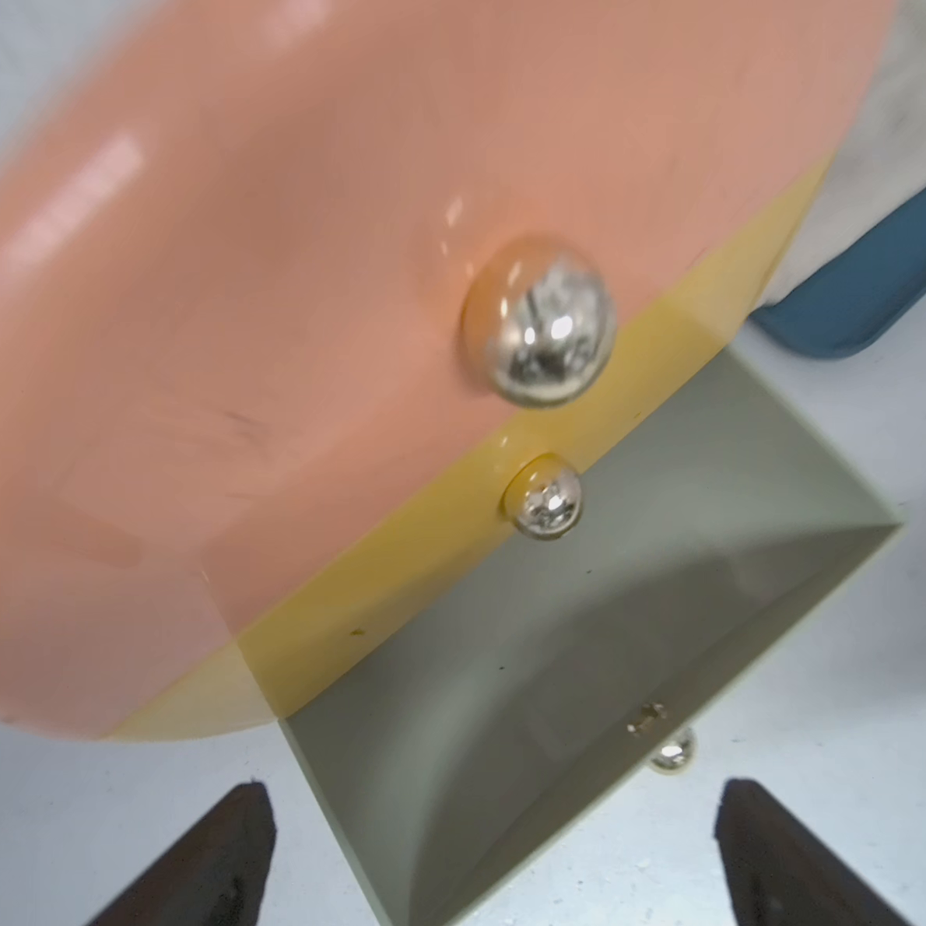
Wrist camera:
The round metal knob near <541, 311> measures 0.02 metres across.
